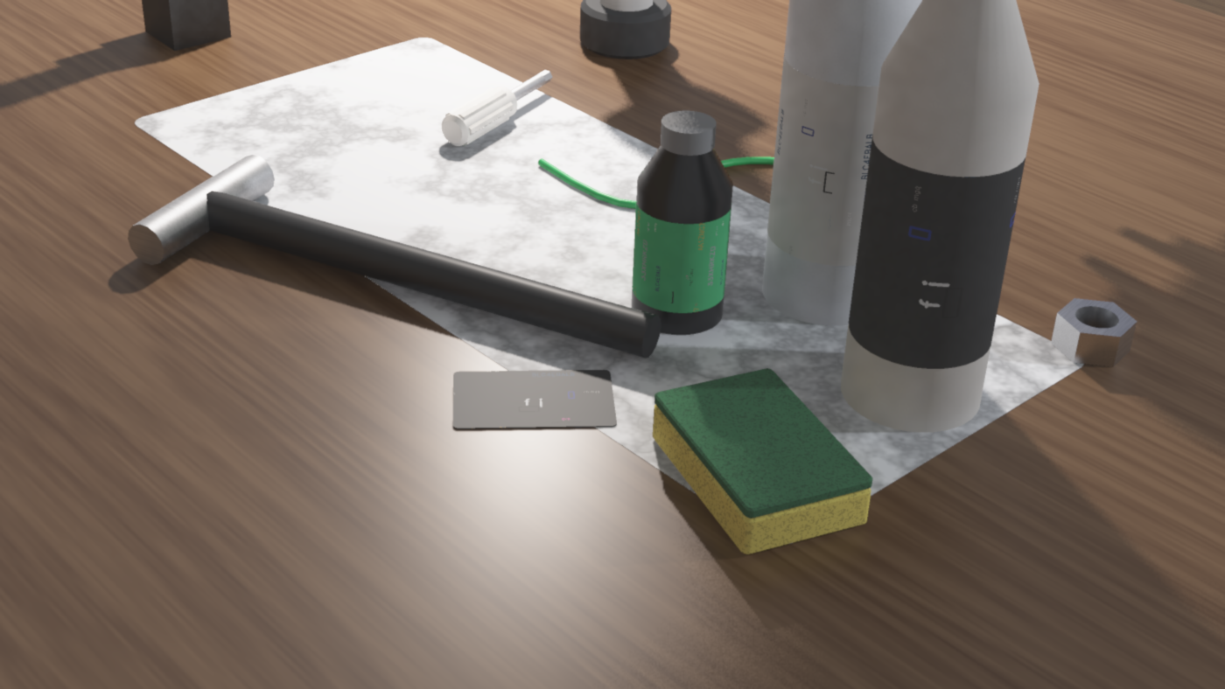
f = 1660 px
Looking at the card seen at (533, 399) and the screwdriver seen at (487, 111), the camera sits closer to the card.
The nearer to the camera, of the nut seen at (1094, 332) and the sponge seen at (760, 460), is the sponge.
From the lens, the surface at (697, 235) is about 915mm away.
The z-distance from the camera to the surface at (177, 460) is 832mm.
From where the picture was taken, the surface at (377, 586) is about 756mm away.
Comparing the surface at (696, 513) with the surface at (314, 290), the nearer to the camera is the surface at (696, 513).
